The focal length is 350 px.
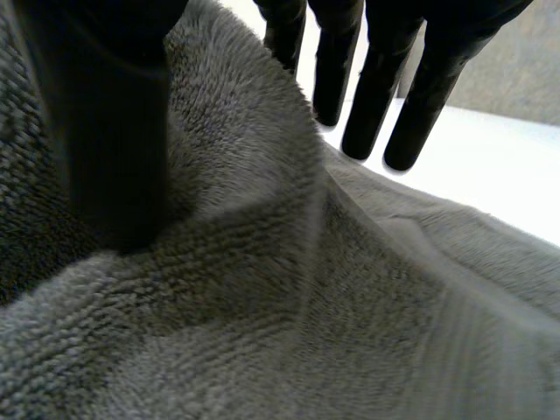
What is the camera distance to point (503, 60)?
0.601 m

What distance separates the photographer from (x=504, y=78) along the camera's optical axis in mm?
605

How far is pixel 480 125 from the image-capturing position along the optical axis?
544 millimetres

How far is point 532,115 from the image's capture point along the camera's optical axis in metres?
0.576

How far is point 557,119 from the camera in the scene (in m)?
0.544

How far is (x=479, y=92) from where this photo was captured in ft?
2.136

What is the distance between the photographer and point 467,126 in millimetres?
541

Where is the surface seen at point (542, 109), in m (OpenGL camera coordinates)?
(0.437, 0.160, -0.562)

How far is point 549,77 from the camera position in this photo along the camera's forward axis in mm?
543

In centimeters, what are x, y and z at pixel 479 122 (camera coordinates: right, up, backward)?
(33.6, 14.1, -56.8)

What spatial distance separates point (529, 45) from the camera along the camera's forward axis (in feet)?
1.838
